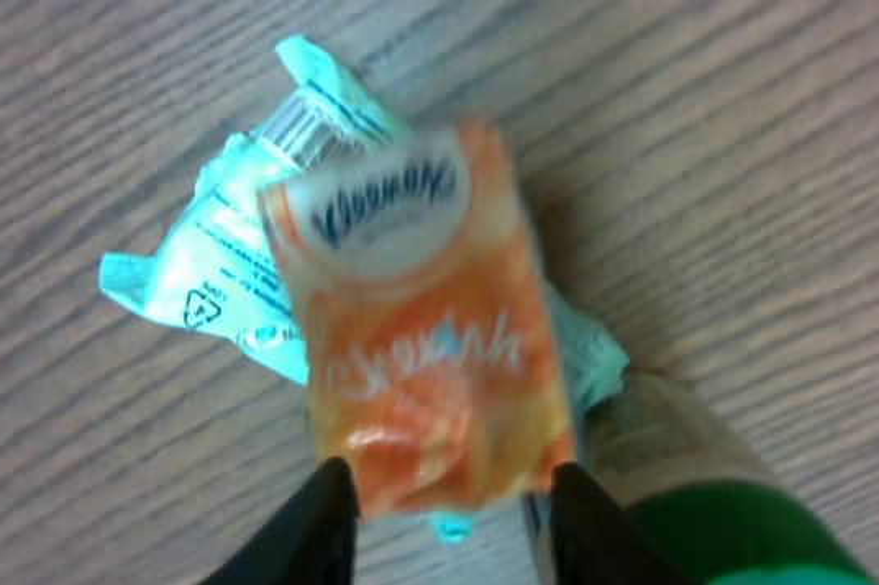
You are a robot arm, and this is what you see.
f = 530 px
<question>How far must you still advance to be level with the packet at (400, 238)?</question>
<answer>2.4 cm</answer>
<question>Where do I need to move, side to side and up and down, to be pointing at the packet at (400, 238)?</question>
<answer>1.3 cm left and 3.9 cm up</answer>
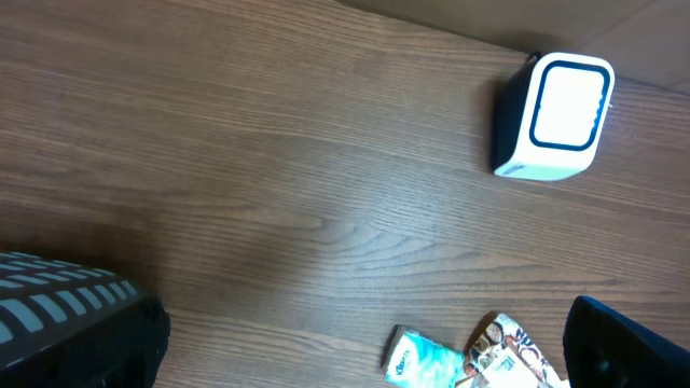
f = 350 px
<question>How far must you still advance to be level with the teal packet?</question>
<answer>17.5 cm</answer>
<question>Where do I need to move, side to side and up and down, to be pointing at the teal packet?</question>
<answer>7.9 cm right and 24.6 cm down</answer>
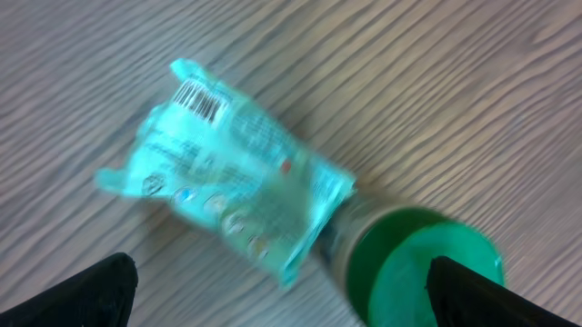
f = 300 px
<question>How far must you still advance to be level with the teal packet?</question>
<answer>6.7 cm</answer>
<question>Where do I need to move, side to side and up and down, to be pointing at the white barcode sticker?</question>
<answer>4.4 cm left and 3.7 cm up</answer>
